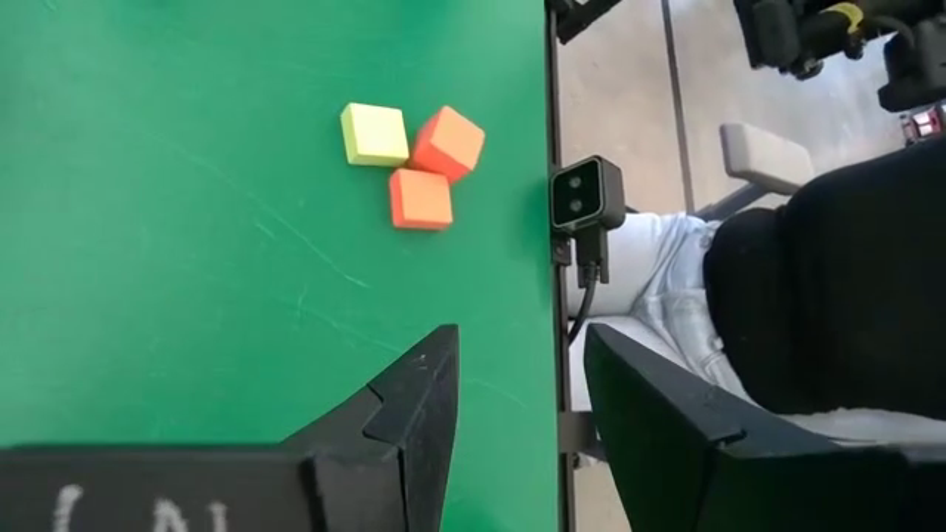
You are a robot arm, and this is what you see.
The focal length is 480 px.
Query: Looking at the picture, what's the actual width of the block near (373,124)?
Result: That'd be about 3.2 centimetres.
